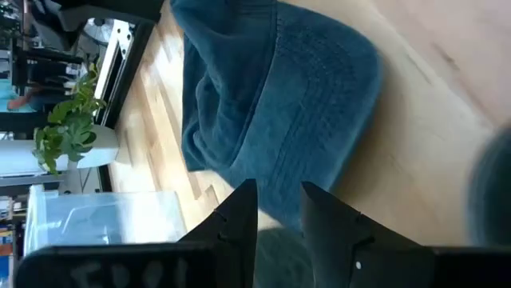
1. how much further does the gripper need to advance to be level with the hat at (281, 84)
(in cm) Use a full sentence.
The approach-axis offset between the TCP and the hat at (281, 84) is 7.4 cm.
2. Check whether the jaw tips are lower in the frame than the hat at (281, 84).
Yes.
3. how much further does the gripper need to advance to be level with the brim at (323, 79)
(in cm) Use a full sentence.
The approach-axis offset between the TCP and the brim at (323, 79) is 5.8 cm.
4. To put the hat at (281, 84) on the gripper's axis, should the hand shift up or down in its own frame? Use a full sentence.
In the end effector's frame, pointing straight at the hat at (281, 84) requires the gripper to move up.
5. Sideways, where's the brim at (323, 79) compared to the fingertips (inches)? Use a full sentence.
Measured sideways from the fingers, the position of the brim at (323, 79) is 1.1 in right.
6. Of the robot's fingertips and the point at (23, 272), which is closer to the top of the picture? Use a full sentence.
The robot's fingertips are nearer the top of the picture than the point at (23, 272).
